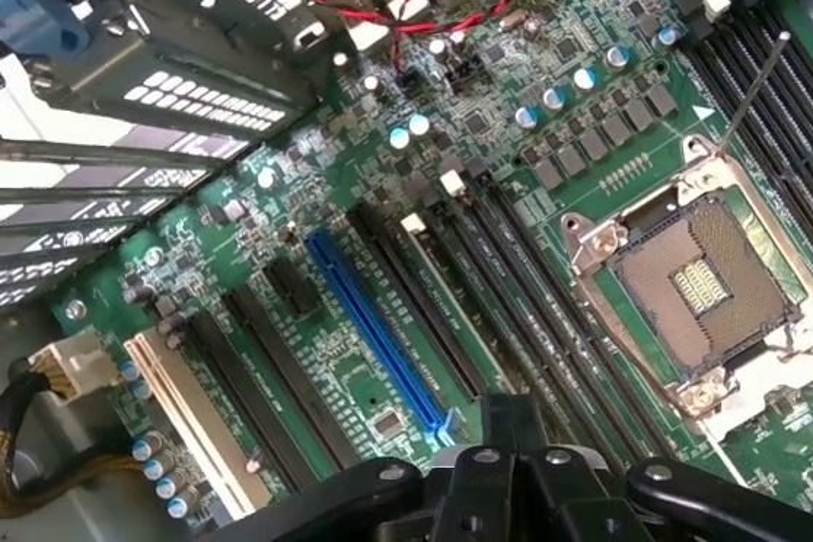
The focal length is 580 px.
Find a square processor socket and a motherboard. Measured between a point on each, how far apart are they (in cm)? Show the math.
Square processor socket: pixel (694, 273), depth ≈ 22.3 cm
Motherboard: pixel (522, 213), depth ≈ 22.8 cm
Offset in the image plane ≈ 7.1 cm
Depth offset = 22.8 − 22.3 = 0.5 cm
Total distance = √(offset in the image plane² + depth offset²) = √(7.1² + 0.5²) = 7.1 cm
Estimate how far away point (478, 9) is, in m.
0.23
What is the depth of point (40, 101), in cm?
12.8
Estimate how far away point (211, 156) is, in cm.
21.9
